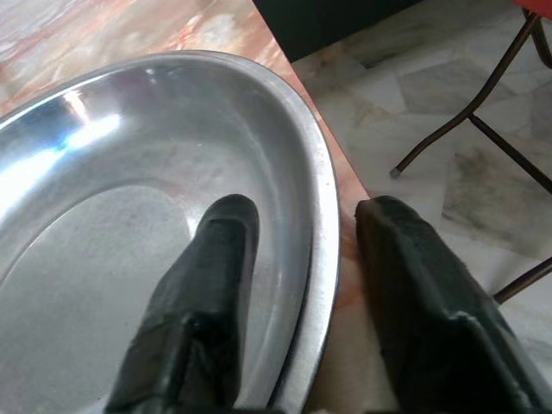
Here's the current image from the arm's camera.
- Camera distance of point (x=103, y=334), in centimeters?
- 11.8 cm
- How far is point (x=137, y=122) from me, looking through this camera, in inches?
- 6.5 in
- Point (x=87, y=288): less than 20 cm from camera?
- yep
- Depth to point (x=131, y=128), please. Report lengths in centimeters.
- 16.6 cm
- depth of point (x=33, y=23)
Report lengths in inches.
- 16.1 in
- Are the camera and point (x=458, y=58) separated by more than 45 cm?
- yep
